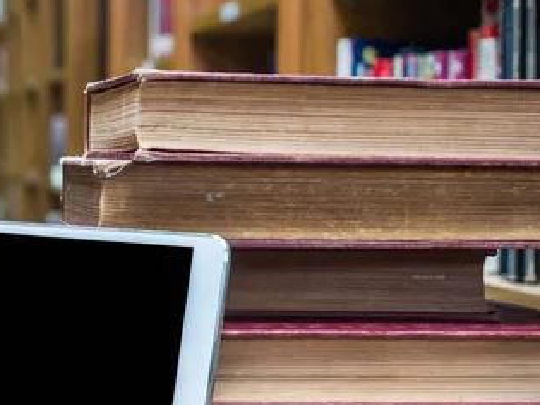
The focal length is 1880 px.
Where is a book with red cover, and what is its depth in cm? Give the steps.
Location: (357, 278)
Endpoints: (230, 278), (484, 285)
Span in pixels = sqrt((484 - 230)^2 + (285 - 278)^2) = 254 px
Actual span: about 13.7 cm
Depth = focal length * actual span / span in pixels = 1880 * 13.7 / 254 = 101.4 cm
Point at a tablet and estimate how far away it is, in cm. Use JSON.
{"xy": [69, 364], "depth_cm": 97.1}
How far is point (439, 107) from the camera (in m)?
0.991
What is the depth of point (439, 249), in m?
1.010
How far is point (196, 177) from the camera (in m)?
0.967
